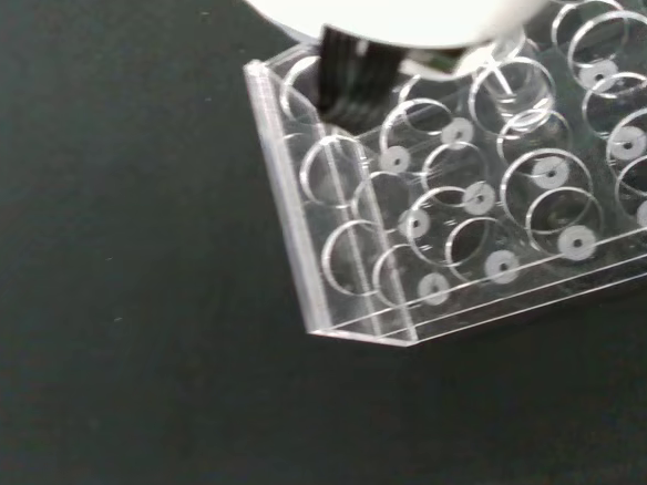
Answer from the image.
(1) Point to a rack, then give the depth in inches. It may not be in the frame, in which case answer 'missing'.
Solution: x=451, y=237, 9.1 inches
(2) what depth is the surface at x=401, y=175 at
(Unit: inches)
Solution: The camera is 9.6 inches from the surface at x=401, y=175.
